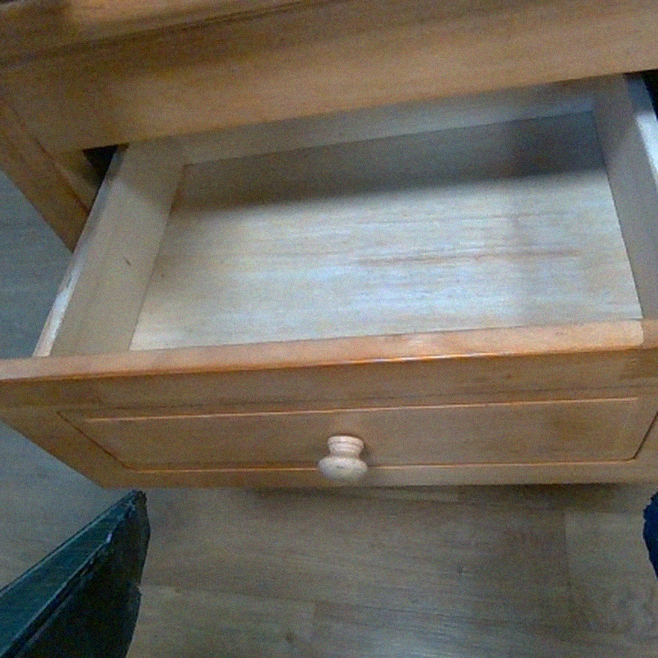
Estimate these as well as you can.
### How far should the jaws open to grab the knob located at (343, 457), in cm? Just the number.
2.0

